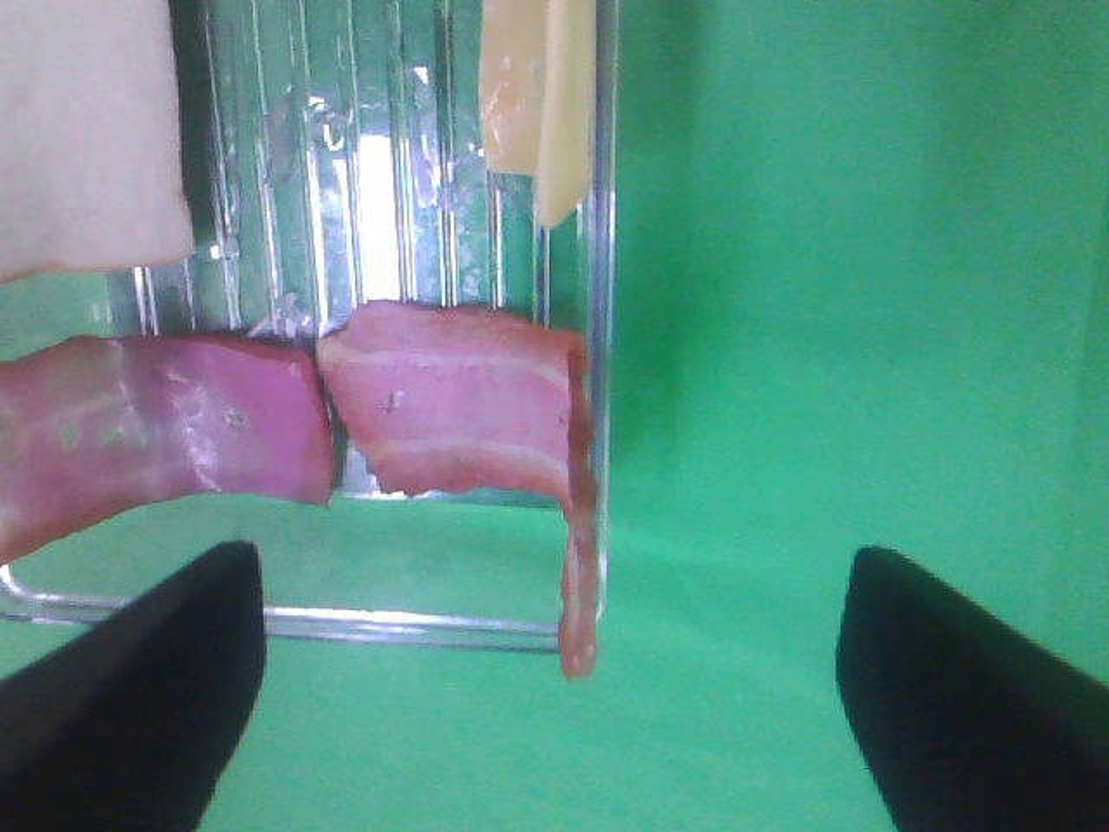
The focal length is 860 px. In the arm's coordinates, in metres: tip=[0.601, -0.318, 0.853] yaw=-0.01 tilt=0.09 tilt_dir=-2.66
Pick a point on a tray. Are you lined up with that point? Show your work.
Tray: at (340, 186)
Spot straight below the gripper: (569, 465)
Offset right in the image: about -0.057 m
Offset up in the image: about 0.037 m
Image right, in the arm's axes = (cos(yaw), sin(yaw)) = (cos(-0.01), sin(-0.01)) = (1.000, -0.010)
Image up, in the arm's axes = (-sin(yaw), cos(yaw)) = (0.010, 1.000)
Move = offset right * image right + offset up * image up = -0.057 * (1.000, -0.010) + 0.037 * (0.010, 1.000) = (-0.057, 0.038) m
Target = tip + move = (0.601, -0.318) + (-0.057, 0.038) = (0.544, -0.280) m
Distance to move = sqrt((-0.057)^2 + 0.038^2) = 0.069 m
Lined up (within 0.02 m)? 0.069 >= 0.02, so no
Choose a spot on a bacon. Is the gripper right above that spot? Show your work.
Bacon: at (116, 425)
Spot straight below the gripper: (569, 465)
Offset right in the image: about -0.108 m
Offset up in the image: about -0.015 m, after correcting for the viewing angle (in raw pixels, the point is above the landing spot)
Image right, in the arm's axes = (cos(yaw), sin(yaw)) = (cos(-0.01), sin(-0.01)) = (1.000, -0.010)
Image up, in the arm's axes = (-sin(yaw), cos(yaw)) = (0.010, 1.000)
Move = offset right * image right + offset up * image up = -0.108 * (1.000, -0.010) + (-0.015) * (0.010, 1.000) = (-0.108, -0.014) m
Target = tip + move = (0.601, -0.318) + (-0.108, -0.014) = (0.493, -0.332) m
Distance to move = sqrt((-0.108)^2 + (-0.014)^2) = 0.109 m
Lined up (within 0.02 m)? 0.109 >= 0.02, so no
